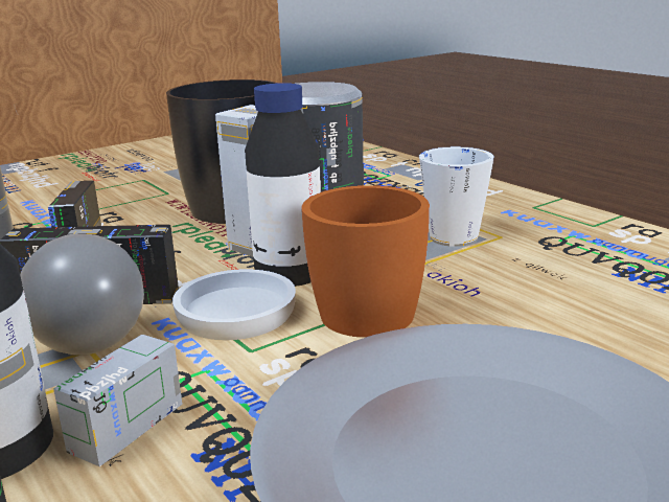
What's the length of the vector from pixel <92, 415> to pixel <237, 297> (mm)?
166

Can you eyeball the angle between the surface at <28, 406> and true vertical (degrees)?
0

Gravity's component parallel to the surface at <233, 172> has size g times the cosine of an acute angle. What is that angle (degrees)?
0

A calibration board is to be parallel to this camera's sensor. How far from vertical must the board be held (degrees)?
22

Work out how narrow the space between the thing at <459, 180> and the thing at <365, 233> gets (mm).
79

